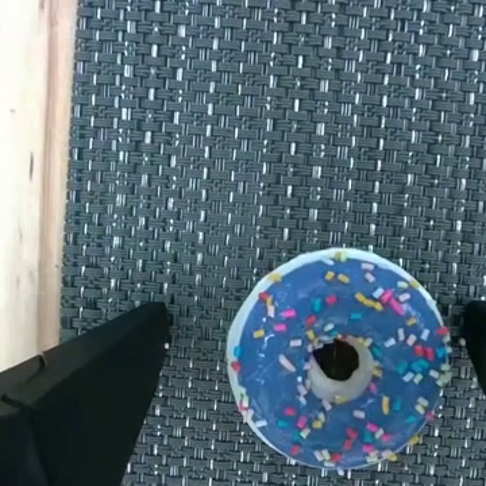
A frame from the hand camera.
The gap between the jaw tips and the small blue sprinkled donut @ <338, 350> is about 15 mm.
